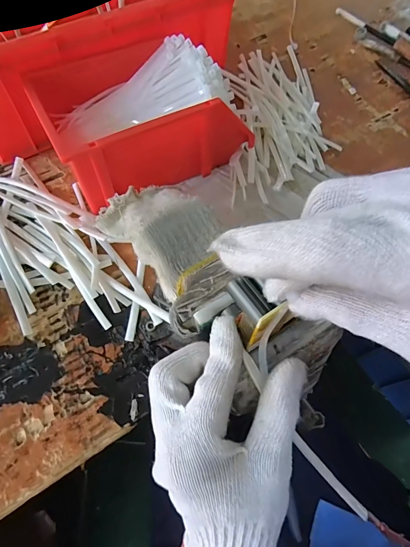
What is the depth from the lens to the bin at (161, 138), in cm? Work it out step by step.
Edge pixels: (60, 159), (224, 103)
True size parallel to the image plane ≈ 22.5 cm
Size in the image = √((224 - 60)² + (159 - 103)²) = 173 px
Focal length ≈ 340 px
Distance from the camera = focal length × true size / size in the image = 340 × 22.5 / 173 = 44.2 cm
